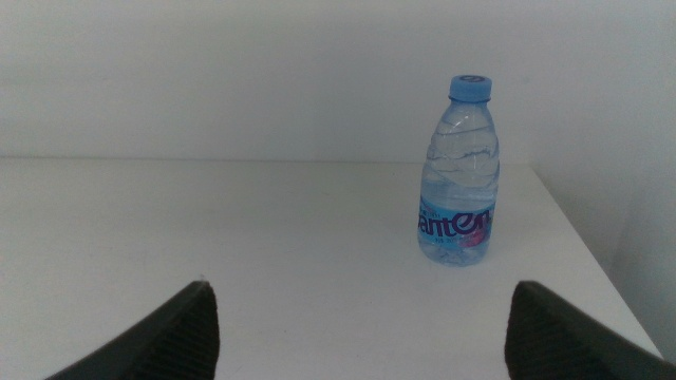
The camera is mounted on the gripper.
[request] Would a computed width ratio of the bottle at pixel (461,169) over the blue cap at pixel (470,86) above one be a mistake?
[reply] no
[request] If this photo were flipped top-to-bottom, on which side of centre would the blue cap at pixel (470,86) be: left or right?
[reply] right
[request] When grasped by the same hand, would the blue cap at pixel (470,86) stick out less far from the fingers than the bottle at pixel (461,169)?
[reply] yes
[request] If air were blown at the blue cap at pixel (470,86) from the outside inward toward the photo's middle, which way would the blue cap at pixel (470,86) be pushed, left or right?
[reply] left
